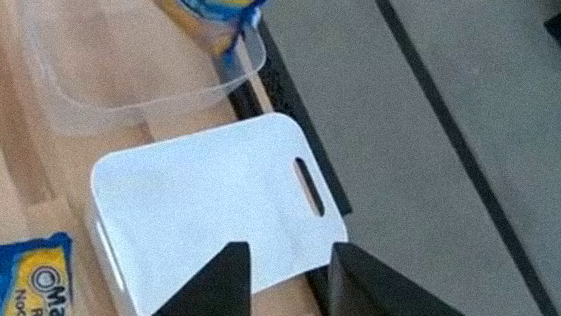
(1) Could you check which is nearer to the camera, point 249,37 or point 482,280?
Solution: Point 249,37.
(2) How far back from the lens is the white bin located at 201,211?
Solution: Approximately 0.5 metres.
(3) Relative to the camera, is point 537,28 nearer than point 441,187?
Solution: No.
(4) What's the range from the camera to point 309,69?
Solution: Approximately 1.7 metres.
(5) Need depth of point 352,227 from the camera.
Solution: Approximately 1.6 metres.
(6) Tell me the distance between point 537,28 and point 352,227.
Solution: Approximately 1.4 metres.
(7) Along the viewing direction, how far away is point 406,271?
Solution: Approximately 1.6 metres.
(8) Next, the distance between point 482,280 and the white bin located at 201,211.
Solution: Approximately 1.5 metres.
